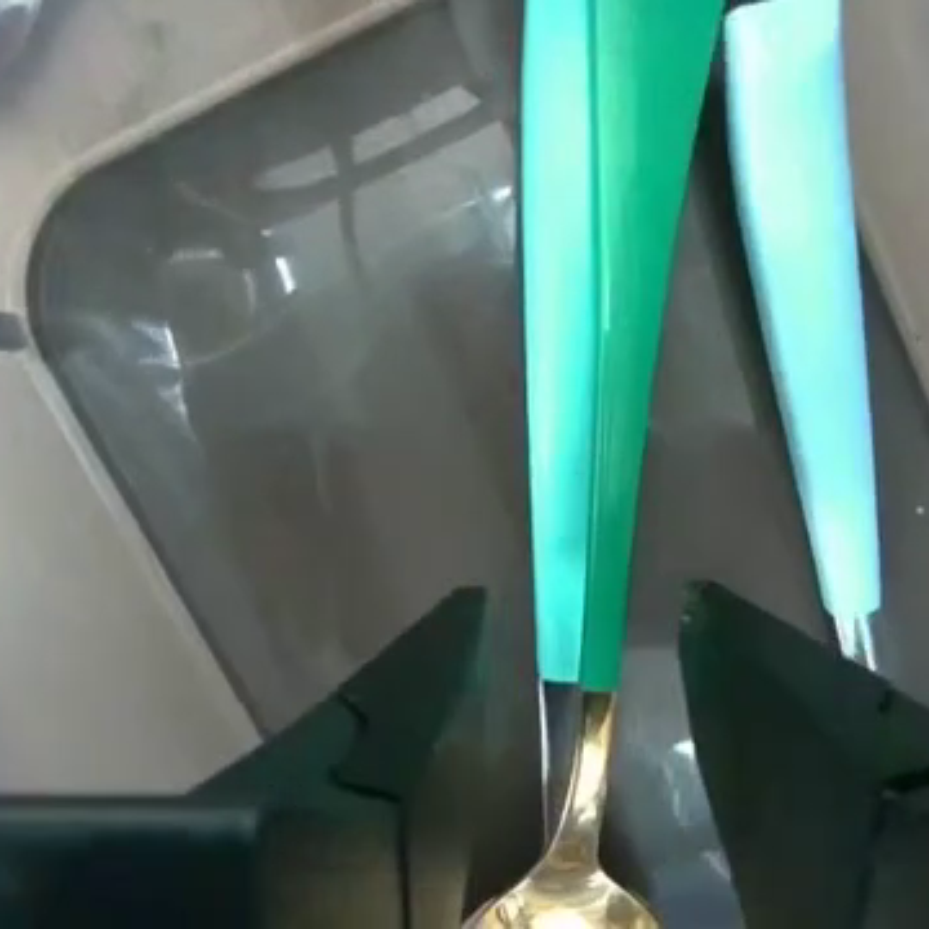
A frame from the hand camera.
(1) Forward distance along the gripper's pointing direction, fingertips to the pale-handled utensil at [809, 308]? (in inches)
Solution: 0.9 in.
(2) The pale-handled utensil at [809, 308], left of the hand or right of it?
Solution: Right.
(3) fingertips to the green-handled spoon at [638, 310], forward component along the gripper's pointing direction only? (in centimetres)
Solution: 0.9 cm.
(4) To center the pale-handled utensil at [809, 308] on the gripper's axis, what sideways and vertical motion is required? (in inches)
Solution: 1.3 in right, 1.4 in up.
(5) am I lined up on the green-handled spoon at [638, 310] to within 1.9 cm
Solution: No.
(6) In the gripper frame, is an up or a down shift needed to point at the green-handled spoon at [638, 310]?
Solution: Up.
